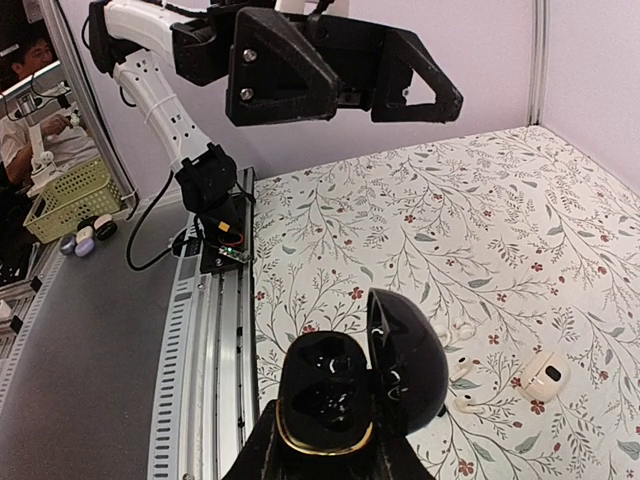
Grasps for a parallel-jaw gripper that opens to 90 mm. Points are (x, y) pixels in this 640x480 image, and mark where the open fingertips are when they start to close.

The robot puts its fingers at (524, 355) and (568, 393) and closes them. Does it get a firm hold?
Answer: Yes

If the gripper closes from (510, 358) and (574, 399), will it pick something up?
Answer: Yes

